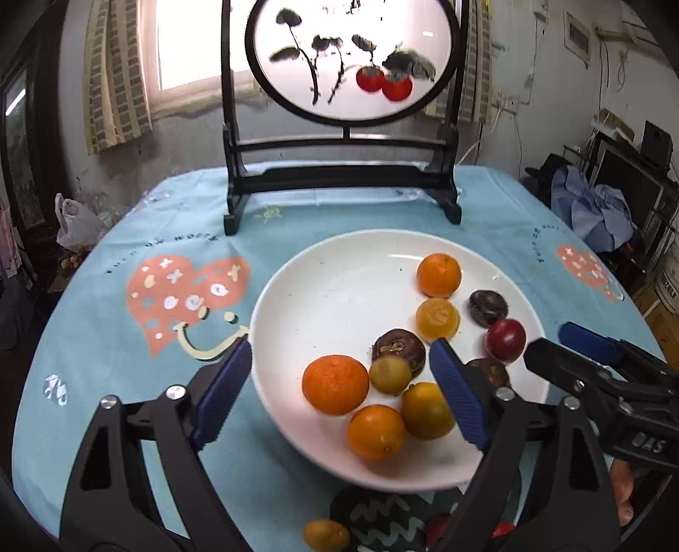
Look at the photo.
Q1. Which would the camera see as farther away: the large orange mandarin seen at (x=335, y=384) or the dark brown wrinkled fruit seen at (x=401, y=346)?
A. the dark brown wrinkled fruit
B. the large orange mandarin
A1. A

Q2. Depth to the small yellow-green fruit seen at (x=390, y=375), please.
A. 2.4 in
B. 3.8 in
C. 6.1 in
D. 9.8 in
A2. C

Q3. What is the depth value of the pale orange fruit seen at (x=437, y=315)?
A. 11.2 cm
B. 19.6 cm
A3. B

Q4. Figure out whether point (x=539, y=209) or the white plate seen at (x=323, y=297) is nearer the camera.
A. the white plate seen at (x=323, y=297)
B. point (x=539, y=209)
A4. A

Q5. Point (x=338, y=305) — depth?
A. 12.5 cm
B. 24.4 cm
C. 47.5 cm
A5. B

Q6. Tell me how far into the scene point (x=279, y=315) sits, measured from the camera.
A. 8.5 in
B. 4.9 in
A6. A

